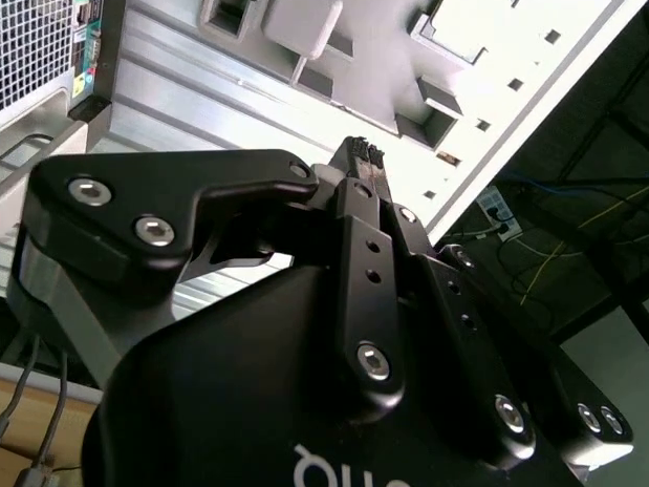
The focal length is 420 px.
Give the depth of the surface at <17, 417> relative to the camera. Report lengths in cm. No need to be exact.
Depth: 100 cm.
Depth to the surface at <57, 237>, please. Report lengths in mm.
It's 72 mm away.
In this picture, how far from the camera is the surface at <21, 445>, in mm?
1090 mm or so.
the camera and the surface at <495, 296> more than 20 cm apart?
no
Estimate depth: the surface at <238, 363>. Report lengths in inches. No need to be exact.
That's 3 in.
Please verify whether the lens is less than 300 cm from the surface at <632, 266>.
yes
